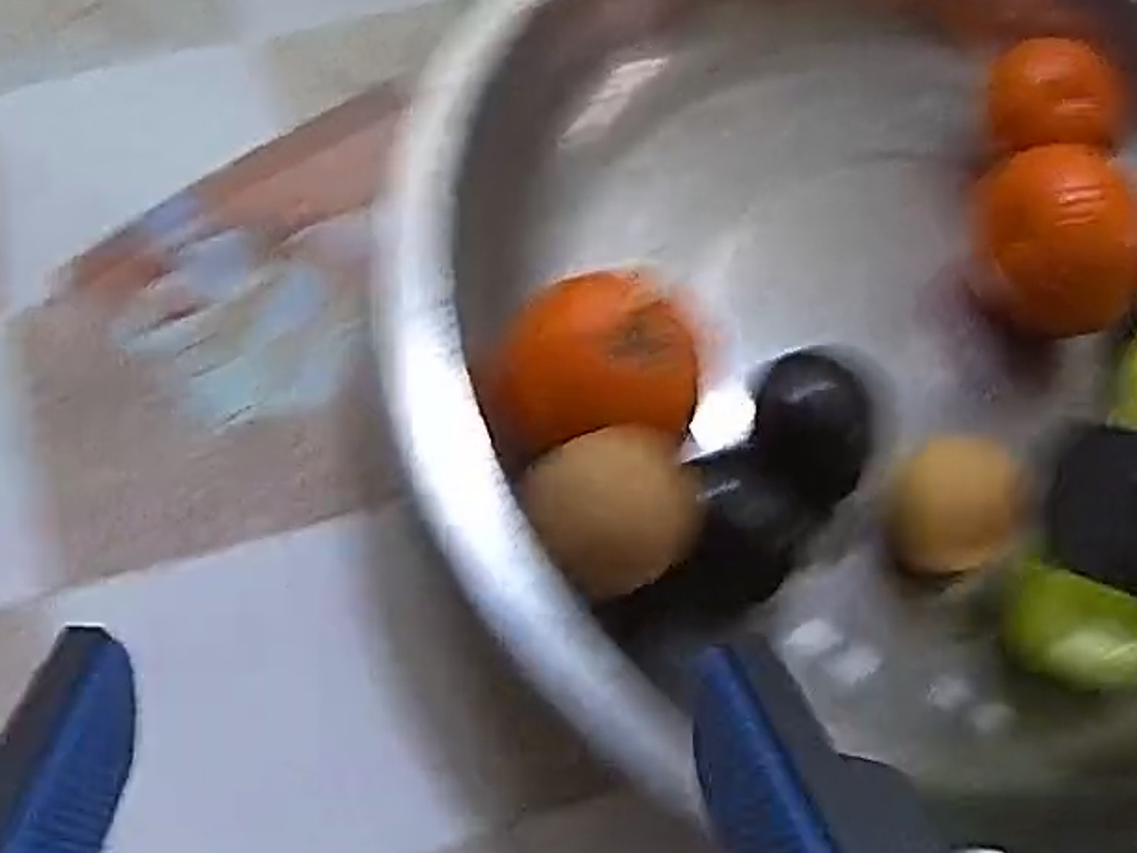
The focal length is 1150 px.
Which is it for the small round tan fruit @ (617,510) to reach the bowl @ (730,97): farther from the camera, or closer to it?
farther
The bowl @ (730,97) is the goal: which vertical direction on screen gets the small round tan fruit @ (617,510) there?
up
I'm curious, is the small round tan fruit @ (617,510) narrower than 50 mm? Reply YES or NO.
YES
